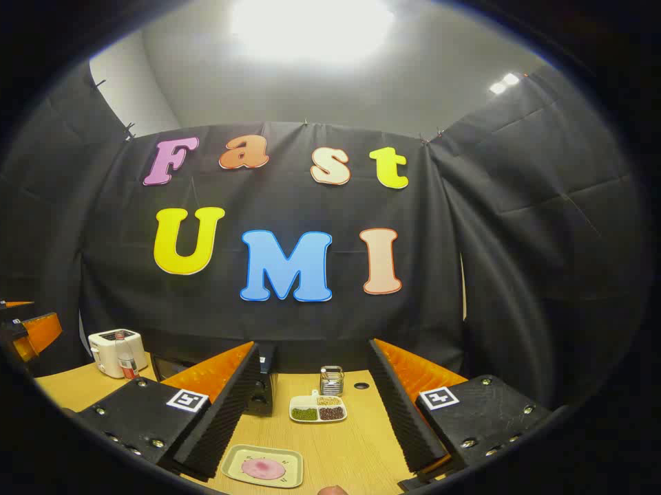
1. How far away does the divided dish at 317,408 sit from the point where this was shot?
Looks like 18.1in.
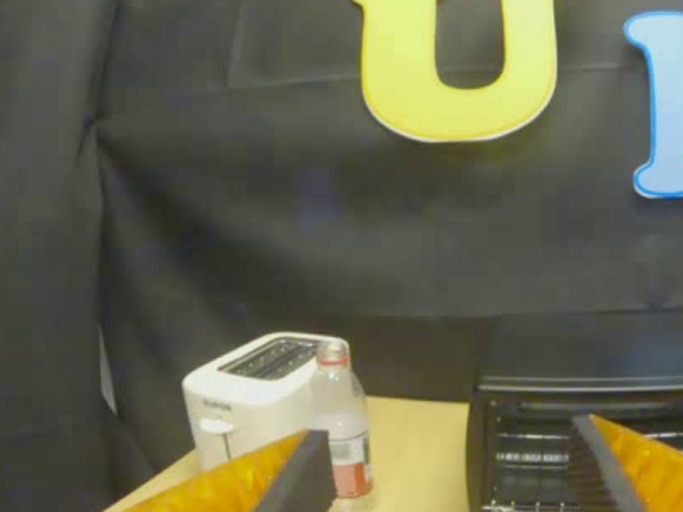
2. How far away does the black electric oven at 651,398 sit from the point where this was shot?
Looks like 15.5in.
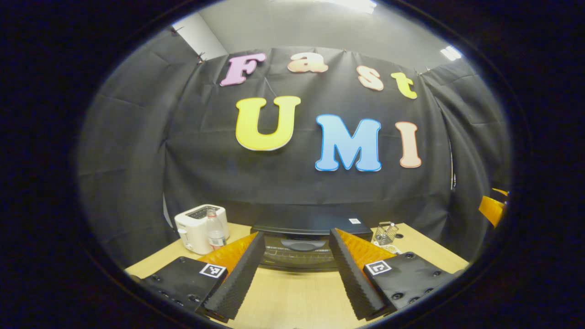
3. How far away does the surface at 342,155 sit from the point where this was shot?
Looks like 28.7in.
